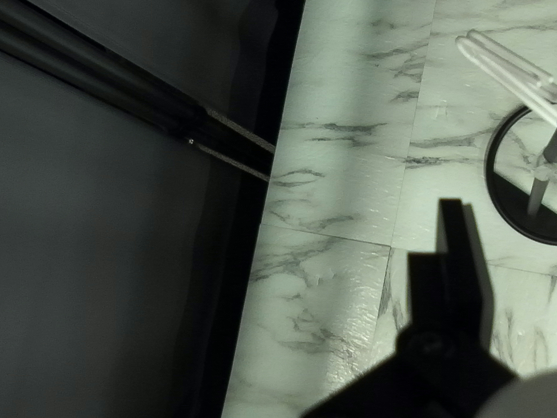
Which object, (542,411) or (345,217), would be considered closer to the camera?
(542,411)

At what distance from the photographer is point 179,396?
2.758 ft

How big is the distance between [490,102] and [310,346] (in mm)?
335

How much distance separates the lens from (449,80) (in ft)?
2.25

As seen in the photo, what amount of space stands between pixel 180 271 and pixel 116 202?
0.16m

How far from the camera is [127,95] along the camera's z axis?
2.201 feet

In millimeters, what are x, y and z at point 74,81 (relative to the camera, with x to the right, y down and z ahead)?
(-178, -113, 609)

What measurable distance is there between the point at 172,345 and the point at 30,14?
431 mm

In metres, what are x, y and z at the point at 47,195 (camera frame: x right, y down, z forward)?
(-0.202, -0.011, 0.605)

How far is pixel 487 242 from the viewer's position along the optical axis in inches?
25.40

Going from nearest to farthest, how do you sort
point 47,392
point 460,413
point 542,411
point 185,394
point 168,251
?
point 542,411 → point 460,413 → point 47,392 → point 168,251 → point 185,394

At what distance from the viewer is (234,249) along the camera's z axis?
2.896 ft

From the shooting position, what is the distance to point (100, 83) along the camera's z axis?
633 millimetres

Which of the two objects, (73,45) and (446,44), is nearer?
(73,45)

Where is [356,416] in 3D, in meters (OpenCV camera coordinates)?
(0.012, 0.033, 0.097)

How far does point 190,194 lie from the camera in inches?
32.31

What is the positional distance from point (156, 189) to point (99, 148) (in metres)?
0.11

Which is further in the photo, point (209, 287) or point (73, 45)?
point (209, 287)

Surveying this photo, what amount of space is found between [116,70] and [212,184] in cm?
25.8

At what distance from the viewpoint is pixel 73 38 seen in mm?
581

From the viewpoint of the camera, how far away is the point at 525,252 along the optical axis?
0.63 meters

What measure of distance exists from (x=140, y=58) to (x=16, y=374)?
1.057 feet

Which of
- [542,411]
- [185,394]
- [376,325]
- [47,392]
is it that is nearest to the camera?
[542,411]
